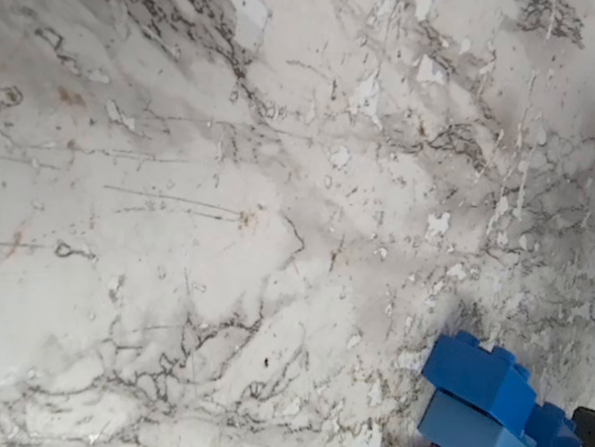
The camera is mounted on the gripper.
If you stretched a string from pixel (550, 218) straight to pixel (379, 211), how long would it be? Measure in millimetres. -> About 129mm
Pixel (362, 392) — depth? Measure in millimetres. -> About 245mm
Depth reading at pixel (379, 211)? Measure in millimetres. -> About 228mm
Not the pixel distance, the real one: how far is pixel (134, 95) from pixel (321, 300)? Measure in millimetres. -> About 101mm
